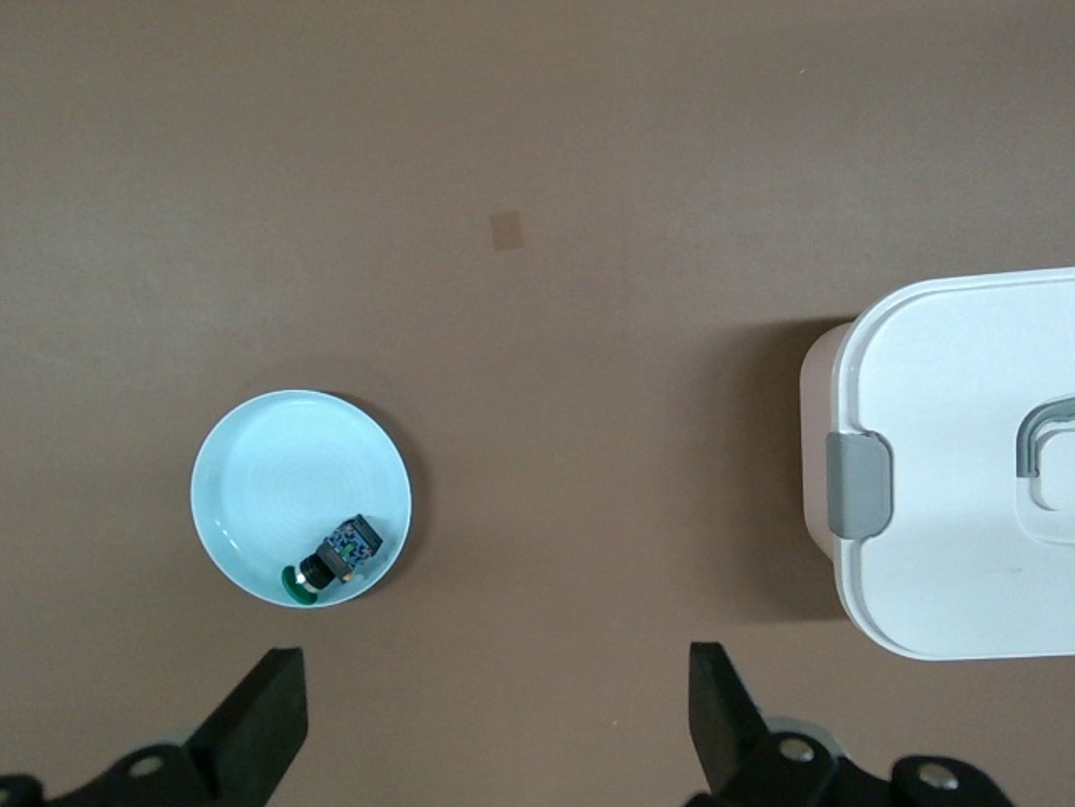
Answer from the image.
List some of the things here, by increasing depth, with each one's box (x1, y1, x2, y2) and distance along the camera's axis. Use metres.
1. white storage box: [801, 269, 1075, 659]; 0.388 m
2. light blue plate: [191, 390, 412, 607]; 0.552 m

